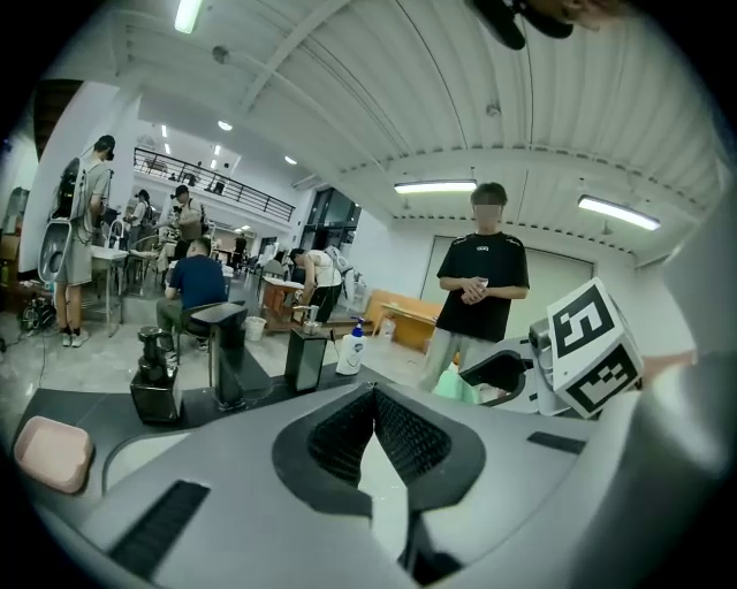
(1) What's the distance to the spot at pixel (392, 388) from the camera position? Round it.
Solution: Roughly 0.1 meters.
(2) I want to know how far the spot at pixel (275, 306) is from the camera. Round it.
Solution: Roughly 2.2 meters.
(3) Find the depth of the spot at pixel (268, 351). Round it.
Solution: Roughly 1.9 meters.
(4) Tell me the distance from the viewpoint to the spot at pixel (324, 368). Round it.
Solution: Roughly 0.5 meters.
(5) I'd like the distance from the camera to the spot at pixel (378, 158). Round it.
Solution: Roughly 2.1 meters.
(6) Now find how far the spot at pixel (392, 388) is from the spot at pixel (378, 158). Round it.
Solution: Roughly 2.9 meters.
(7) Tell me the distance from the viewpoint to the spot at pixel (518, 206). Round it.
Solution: Roughly 2.1 meters.
